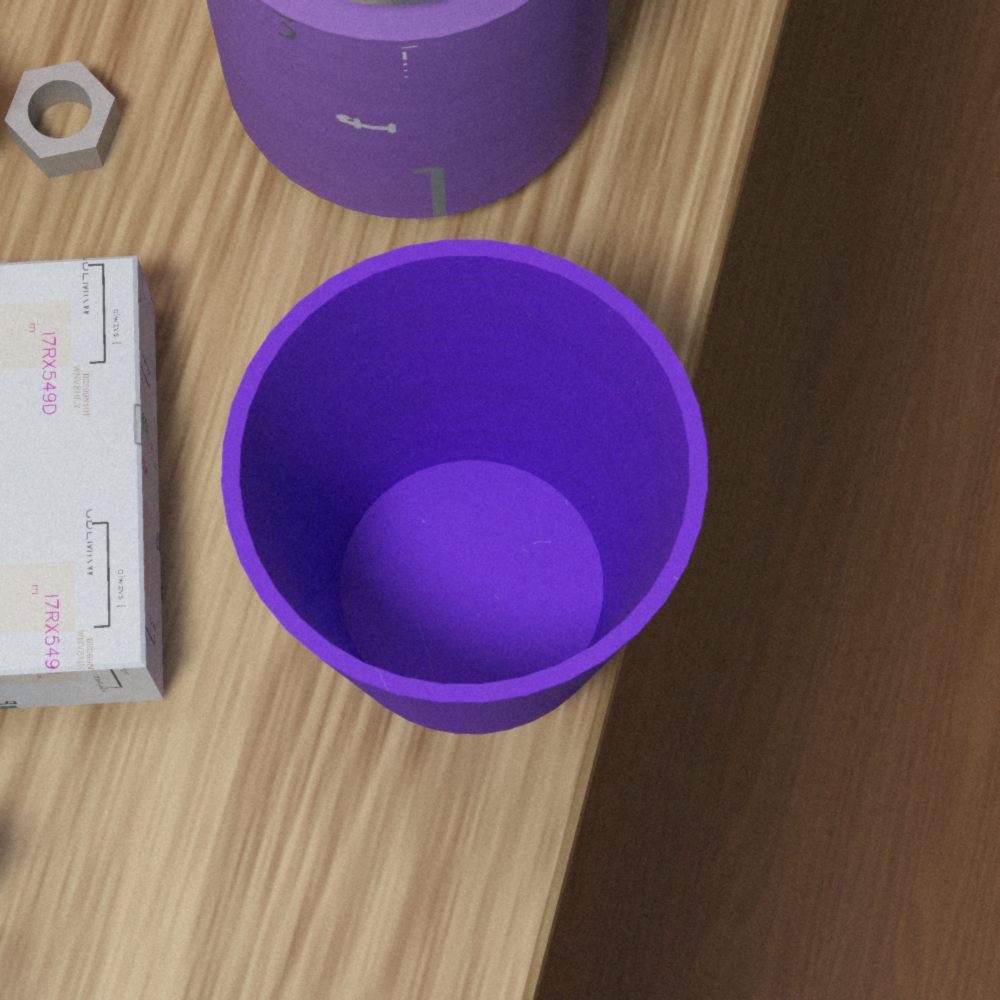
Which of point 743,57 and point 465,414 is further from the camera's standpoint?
point 743,57

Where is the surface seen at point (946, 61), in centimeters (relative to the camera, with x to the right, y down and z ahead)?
(21.0, -20.7, 131.2)

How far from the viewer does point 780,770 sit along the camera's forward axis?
1.212 meters

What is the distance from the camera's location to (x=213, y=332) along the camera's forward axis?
0.549 metres

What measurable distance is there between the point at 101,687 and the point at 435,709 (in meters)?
0.079

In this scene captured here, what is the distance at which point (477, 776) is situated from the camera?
1.714 feet

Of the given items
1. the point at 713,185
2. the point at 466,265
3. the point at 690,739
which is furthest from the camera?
the point at 690,739

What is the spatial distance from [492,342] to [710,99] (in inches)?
3.83

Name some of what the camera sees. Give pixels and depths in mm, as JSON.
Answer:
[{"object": "cup", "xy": [465, 478], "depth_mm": 535}]

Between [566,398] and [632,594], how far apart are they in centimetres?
4.0

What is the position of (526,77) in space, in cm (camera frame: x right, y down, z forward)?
(0.5, -7.7, 50.6)

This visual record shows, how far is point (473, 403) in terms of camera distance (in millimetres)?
516

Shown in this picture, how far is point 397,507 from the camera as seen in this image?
0.534 m

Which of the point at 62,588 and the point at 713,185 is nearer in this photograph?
the point at 62,588

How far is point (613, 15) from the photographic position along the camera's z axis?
22.39 inches

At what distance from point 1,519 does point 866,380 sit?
0.801 metres

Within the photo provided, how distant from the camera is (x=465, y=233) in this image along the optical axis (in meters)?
0.555

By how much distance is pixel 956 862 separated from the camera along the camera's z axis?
1200mm
